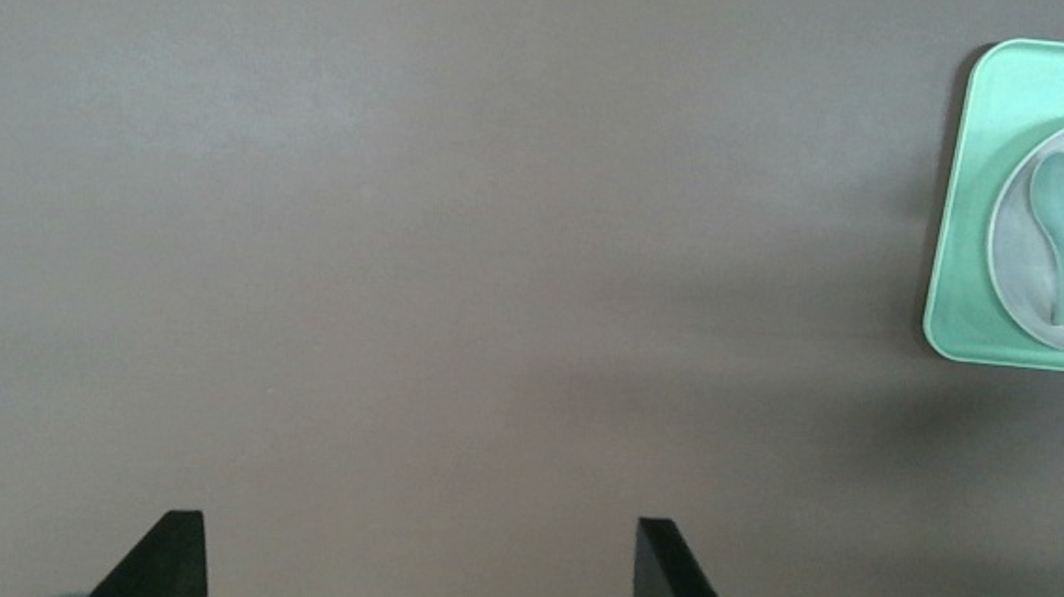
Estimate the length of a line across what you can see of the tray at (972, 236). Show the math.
Real span ≈ 26.5 cm
Edge pixels: (993, 46), (993, 364)
Span in pixels = 364 − 46 = 318 px
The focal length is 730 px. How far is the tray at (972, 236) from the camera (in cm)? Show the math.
Depth = focal length × real span ÷ span in pixels = 730 × 26.5 ÷ 318 = 60.8 cm
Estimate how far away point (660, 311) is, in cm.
62.5
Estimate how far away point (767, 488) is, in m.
0.643
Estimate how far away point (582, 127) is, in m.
0.606
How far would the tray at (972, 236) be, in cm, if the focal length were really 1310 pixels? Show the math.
Depth = focal length × real span ÷ span in pixels = 1310 × 26.5 ÷ 318 = 109.2 cm
